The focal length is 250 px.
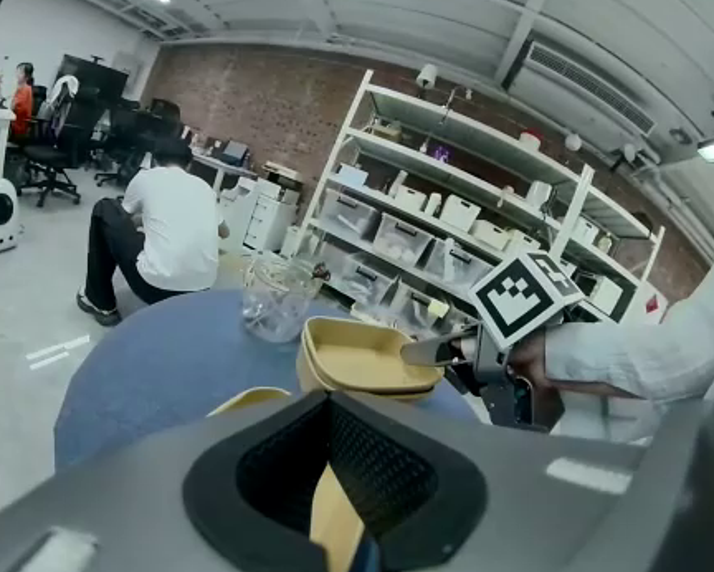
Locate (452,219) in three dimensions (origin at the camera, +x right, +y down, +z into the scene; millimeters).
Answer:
(728, -501, 1833)

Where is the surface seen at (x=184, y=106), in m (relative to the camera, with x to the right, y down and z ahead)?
(-2.530, -2.709, 2.708)

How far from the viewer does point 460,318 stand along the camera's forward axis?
197.6 cm

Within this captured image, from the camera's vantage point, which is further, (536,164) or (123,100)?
(123,100)

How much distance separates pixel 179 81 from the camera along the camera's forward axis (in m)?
2.64

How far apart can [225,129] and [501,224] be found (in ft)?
11.29

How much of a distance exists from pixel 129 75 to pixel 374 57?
4221 millimetres

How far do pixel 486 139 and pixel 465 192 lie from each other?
530 mm

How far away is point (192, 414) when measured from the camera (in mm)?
170

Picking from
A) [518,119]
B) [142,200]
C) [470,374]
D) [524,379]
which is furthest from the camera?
[518,119]

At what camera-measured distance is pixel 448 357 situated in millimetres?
266

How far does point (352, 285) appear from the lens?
199.6cm

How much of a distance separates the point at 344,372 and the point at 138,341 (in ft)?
0.77

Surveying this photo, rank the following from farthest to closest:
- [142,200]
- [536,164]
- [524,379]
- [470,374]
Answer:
[536,164]
[142,200]
[470,374]
[524,379]

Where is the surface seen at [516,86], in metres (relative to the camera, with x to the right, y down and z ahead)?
(1.543, -1.811, 1.766)

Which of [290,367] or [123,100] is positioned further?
[123,100]

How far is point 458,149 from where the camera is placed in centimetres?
217.6

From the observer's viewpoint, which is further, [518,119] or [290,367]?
[518,119]

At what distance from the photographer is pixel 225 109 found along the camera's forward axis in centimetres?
261.3

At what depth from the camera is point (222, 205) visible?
1998mm

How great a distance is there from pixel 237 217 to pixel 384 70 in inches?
87.78

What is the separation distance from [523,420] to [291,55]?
12.358ft

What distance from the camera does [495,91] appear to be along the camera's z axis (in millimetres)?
1911
